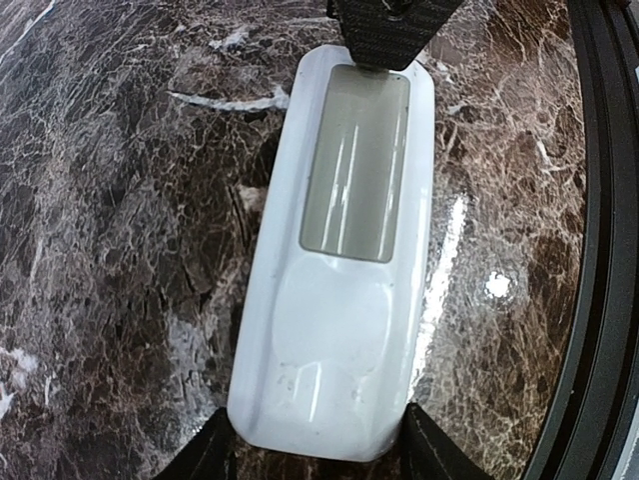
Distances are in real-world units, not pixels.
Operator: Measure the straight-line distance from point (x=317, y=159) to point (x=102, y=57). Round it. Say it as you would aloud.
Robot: Thirteen centimetres
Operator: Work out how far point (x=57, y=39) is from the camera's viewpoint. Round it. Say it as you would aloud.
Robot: Fourteen centimetres
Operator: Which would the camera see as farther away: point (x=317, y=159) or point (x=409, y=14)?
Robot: Point (x=317, y=159)
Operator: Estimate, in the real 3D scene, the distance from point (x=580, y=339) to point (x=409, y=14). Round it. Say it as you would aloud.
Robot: Thirteen centimetres
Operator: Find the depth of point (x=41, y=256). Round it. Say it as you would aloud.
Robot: Eleven centimetres
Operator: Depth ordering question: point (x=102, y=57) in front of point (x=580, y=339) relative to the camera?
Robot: No
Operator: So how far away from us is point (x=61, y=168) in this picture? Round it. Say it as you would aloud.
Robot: Twelve centimetres
